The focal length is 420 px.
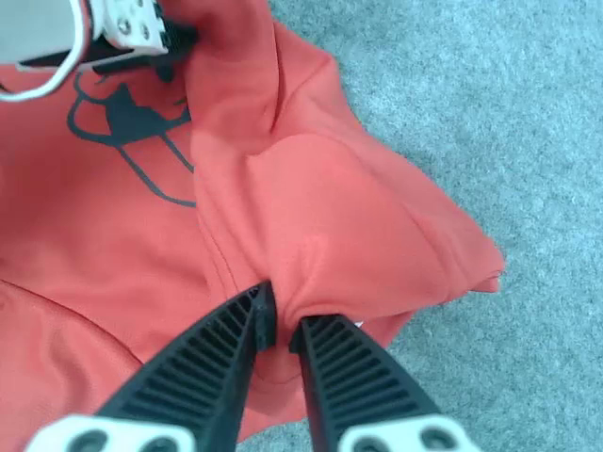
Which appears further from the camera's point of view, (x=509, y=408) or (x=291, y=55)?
(x=509, y=408)

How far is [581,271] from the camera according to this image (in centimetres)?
26.0

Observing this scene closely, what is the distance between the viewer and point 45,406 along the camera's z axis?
6.88 inches

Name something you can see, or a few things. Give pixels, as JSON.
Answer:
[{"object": "red shirt", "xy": [350, 217]}]

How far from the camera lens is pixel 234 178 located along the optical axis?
17.1 cm

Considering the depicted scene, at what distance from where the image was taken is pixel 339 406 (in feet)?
0.28

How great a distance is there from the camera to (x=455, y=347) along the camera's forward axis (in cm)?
23.6

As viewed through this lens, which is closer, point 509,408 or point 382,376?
point 382,376

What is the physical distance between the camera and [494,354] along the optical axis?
0.24 metres

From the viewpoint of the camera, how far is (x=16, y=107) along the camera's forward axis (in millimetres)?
197

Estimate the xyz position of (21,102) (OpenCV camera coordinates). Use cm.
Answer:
(-13.6, -5.8, 19.9)

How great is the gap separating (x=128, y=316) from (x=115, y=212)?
0.05 m

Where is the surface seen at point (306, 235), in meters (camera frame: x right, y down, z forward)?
(-0.002, 0.003, 0.137)

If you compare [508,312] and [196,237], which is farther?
[508,312]

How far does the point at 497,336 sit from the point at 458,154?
106 mm

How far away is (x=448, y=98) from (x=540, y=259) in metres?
0.11

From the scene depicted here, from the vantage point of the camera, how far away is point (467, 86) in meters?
0.25

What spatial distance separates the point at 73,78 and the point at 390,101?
163 millimetres
